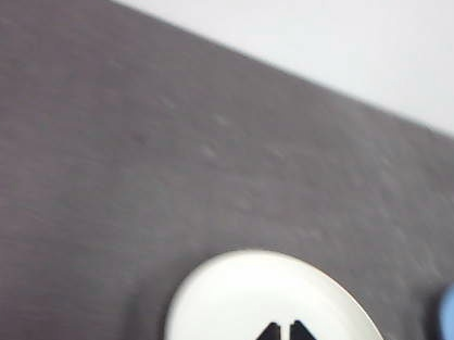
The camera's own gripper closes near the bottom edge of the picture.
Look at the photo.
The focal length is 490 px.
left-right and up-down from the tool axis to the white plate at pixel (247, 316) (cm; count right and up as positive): -3.4, -15.5
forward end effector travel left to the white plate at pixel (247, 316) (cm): 25.9
